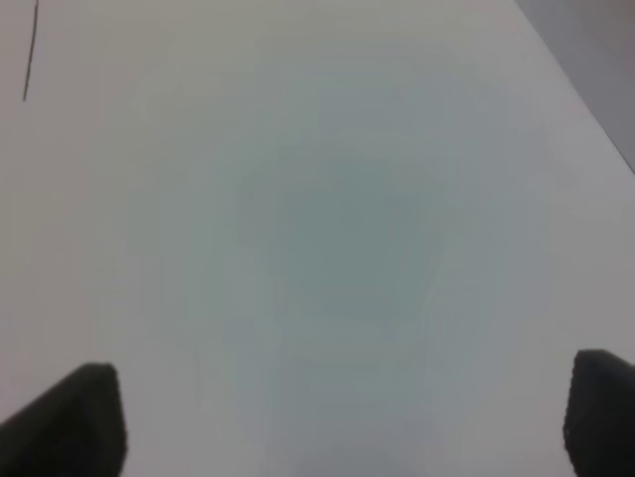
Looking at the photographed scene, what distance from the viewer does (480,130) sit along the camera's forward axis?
1.670ft

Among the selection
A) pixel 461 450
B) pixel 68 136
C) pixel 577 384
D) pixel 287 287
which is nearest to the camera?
pixel 577 384

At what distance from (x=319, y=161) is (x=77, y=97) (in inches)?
8.61

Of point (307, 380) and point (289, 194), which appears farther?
point (289, 194)

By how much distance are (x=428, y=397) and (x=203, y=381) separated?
5.32 inches

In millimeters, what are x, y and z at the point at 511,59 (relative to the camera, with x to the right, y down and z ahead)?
(180, -169, 572)

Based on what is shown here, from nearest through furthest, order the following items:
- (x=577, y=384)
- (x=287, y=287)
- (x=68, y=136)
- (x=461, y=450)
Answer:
(x=577, y=384) → (x=461, y=450) → (x=287, y=287) → (x=68, y=136)

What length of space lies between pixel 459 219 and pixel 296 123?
161 millimetres

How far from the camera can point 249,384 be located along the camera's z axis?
36.6 centimetres

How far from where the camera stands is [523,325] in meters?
0.396

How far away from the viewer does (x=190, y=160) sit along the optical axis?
0.480 m

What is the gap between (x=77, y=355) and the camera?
1.229ft

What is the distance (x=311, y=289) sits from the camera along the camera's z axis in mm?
408

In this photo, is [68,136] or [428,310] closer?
[428,310]

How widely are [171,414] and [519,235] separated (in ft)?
0.882

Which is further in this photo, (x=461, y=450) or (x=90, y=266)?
(x=90, y=266)

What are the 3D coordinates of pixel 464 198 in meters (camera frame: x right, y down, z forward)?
(0.111, -0.031, 0.462)

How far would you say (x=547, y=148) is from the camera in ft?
1.634

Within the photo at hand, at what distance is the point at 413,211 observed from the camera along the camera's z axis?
1.487 feet

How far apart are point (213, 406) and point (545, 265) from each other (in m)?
0.244

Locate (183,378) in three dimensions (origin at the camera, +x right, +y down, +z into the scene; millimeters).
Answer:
(-83, 84, 367)

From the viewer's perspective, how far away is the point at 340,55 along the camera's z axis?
569 millimetres

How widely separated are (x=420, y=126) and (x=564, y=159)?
0.387 feet
